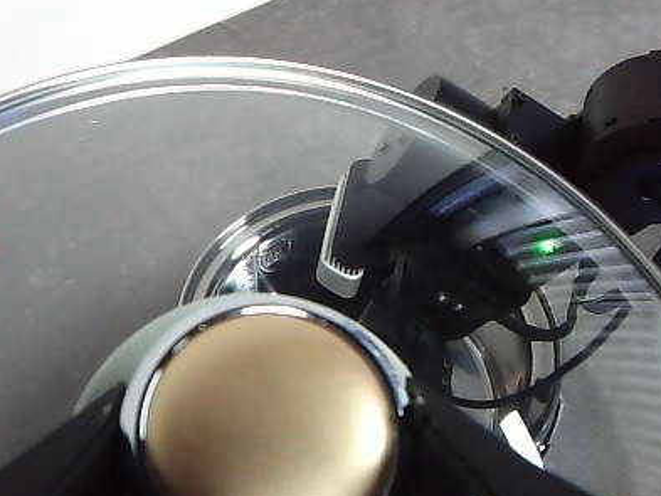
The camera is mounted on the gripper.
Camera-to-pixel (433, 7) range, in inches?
approximately 38.6 inches
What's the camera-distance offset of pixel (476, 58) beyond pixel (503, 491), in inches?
approximately 32.1 inches
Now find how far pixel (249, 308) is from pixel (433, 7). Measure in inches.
approximately 36.5 inches
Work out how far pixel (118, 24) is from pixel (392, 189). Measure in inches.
approximately 25.5 inches
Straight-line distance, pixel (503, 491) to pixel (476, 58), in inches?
approximately 34.1 inches
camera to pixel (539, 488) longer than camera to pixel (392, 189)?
no
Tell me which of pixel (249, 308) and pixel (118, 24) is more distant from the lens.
pixel (118, 24)
